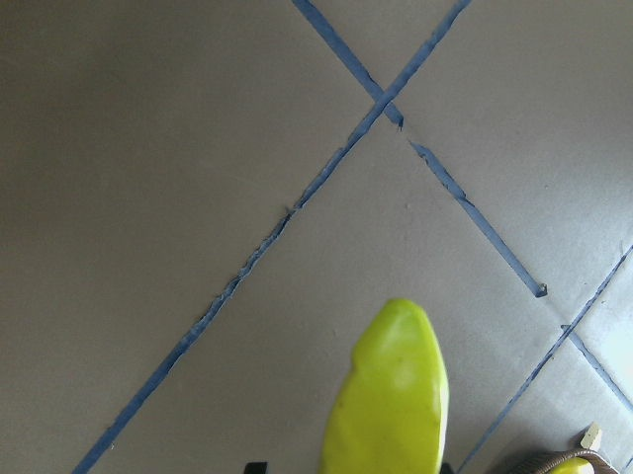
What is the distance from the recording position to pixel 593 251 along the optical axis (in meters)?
0.53

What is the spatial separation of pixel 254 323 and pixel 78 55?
0.704 ft

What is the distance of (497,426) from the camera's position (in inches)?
21.77

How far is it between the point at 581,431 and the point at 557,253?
32.2 centimetres

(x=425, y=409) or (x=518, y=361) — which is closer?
(x=425, y=409)

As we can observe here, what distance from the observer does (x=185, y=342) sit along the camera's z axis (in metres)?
0.34

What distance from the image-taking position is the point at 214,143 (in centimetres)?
30.1

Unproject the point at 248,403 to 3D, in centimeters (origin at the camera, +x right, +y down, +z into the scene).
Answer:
(-5.7, 13.6, 38.2)

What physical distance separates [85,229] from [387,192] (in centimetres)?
22.1

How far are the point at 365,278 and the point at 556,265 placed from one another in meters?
0.25

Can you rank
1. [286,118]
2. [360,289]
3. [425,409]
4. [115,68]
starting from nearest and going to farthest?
[425,409] → [115,68] → [286,118] → [360,289]

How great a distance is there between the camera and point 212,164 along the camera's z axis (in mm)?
305

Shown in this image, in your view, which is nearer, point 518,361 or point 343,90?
point 343,90

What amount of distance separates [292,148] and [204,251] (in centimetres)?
9.5

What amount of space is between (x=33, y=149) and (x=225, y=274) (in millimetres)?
142

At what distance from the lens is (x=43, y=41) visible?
0.24 meters

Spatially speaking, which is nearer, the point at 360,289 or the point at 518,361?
the point at 360,289

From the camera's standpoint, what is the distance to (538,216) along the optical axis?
0.46 metres

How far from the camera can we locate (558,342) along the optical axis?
1.809ft

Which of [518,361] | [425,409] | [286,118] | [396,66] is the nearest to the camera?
[425,409]

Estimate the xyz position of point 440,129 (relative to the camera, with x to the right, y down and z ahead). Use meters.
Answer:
(0.101, -0.090, 0.377)

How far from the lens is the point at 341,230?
1.201ft

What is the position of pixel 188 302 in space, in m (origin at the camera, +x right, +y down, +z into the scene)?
(-0.092, 0.045, 0.329)
